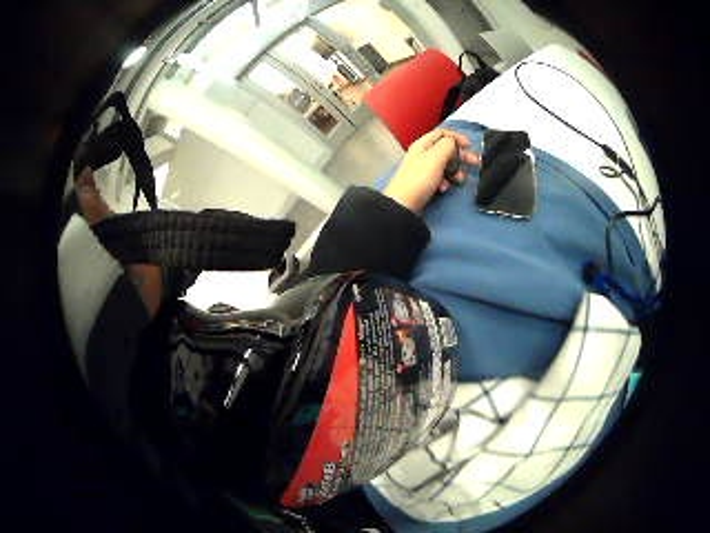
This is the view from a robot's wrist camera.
Let me know the depth of point [418, 229]. I need it in cm.
=> 16.6
Ranking point [418, 149] and point [509, 296] by distance from the camera, which comes out farther?
=> point [418, 149]
Compute the depth of point [409, 216] in camera coordinates. I need it in cm.
=> 15.9
How much distance lies between point [369, 209] and point [358, 234], point to point, in cm?
=> 2.6
Distance from point [396, 196] to point [409, 216], in cm?
=> 3.3
How far is point [418, 149] located from point [418, 229], in cm?
=> 11.7
